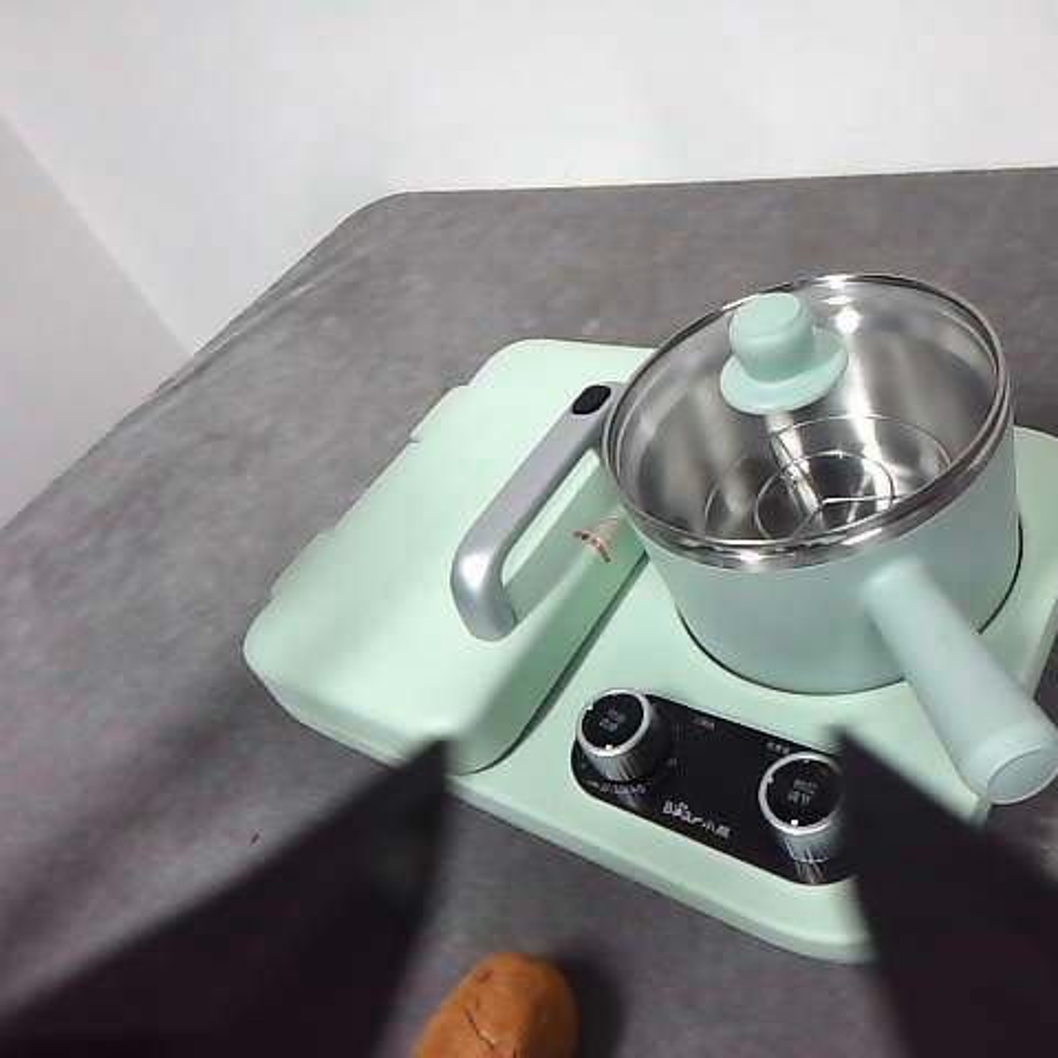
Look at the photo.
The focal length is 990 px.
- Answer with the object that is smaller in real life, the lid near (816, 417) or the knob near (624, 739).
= knob
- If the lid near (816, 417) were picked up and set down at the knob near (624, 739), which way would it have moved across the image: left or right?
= left
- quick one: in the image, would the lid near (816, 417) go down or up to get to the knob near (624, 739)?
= down
